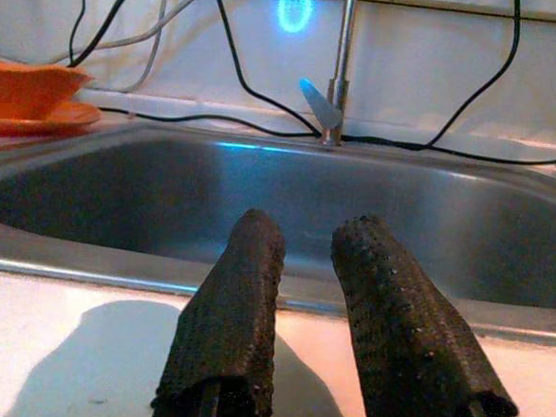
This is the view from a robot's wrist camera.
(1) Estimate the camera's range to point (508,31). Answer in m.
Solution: 0.500 meters
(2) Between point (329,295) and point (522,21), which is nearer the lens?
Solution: point (329,295)
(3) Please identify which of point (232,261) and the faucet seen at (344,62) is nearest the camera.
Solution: point (232,261)
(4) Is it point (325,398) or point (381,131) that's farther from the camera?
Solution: point (381,131)
